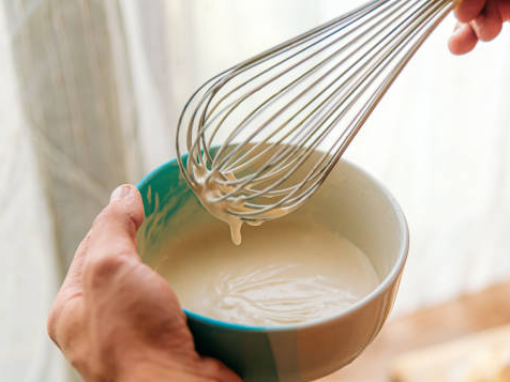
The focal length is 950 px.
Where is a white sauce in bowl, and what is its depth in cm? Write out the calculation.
Location: (268, 273)
Edges: (150, 262), (377, 277)
Span in pixels = √((377 - 150)² + (277 - 262)²) = 227 px
Real span ≈ 13.9 cm
Depth = focal length · real span / span in pixels = 950 · 13.9 / 227 = 58.2 cm
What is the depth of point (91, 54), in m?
0.758
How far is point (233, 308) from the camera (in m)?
0.542
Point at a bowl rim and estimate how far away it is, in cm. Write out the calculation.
Location: (333, 316)
Edges: (143, 198), (404, 262)
Span in pixels = √((404 - 143)² + (262 - 198)²) = 269 px
Real span ≈ 14.0 cm
Depth = focal length · real span / span in pixels = 950 · 14.0 / 269 = 49.4 cm
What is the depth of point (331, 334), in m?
0.475
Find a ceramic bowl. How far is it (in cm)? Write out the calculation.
Location: (304, 339)
Edges: (141, 256), (396, 290)
Span in pixels = √((396 - 141)² + (290 - 256)²) = 257 px
Real span ≈ 13.5 cm
Depth = focal length · real span / span in pixels = 950 · 13.5 / 257 = 49.9 cm
